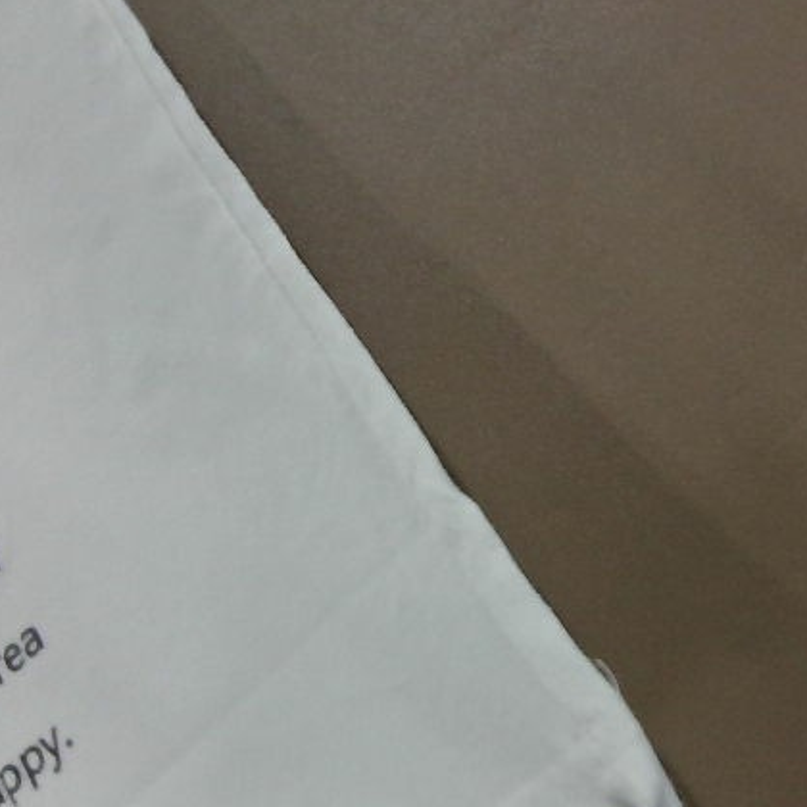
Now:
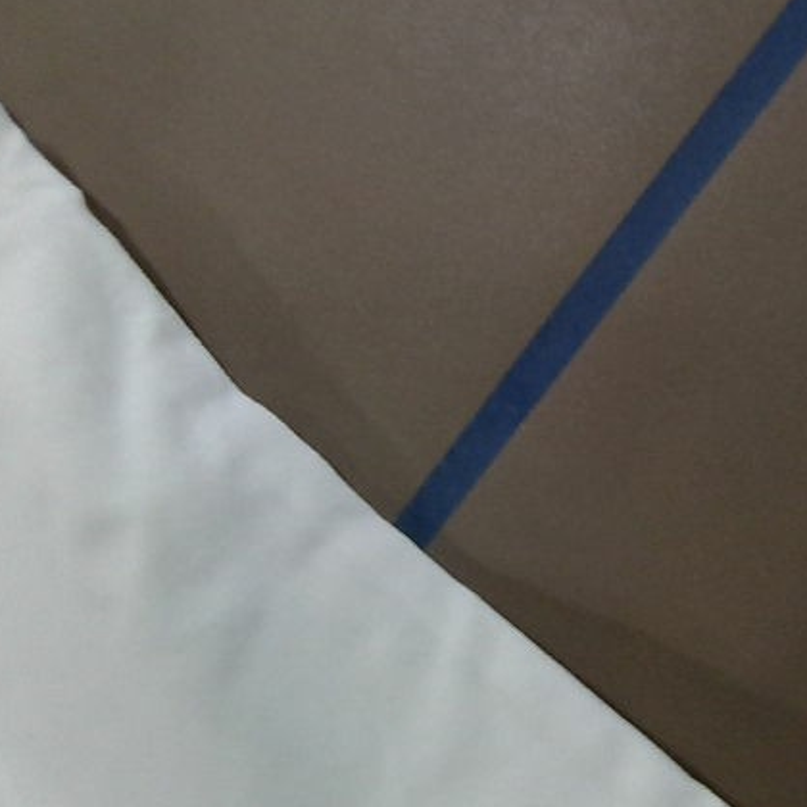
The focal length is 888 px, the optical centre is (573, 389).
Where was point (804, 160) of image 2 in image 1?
out of view
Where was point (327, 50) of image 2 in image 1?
out of view
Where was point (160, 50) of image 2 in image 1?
out of view
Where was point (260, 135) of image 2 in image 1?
out of view
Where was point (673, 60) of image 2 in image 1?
out of view
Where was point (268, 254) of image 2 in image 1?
out of view
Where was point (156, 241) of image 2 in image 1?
out of view
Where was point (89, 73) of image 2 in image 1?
out of view
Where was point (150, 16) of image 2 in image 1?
out of view
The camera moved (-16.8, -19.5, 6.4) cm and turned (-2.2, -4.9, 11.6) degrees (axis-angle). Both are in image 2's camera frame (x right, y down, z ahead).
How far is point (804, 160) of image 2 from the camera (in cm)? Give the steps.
In image 1: out of view, so can't triangulate
Depth by eye ≈ 18.5 cm
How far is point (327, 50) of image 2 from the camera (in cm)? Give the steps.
In image 1: out of view, so can't triangulate
Depth by eye ≈ 21.9 cm
